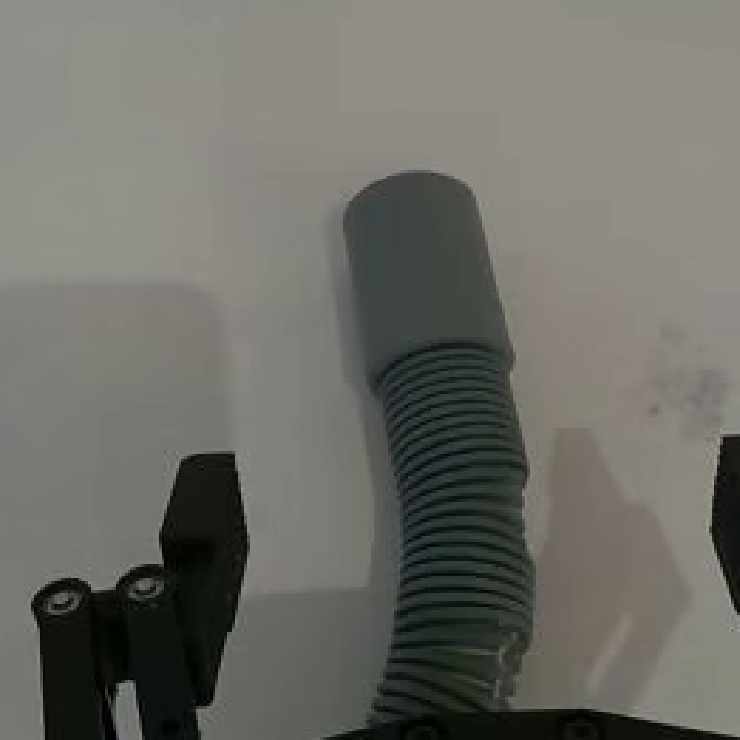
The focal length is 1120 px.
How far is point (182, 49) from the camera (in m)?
0.237
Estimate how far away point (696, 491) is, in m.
0.215
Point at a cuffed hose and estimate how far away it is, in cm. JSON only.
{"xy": [463, 508], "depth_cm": 17.9}
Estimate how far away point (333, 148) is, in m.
0.234
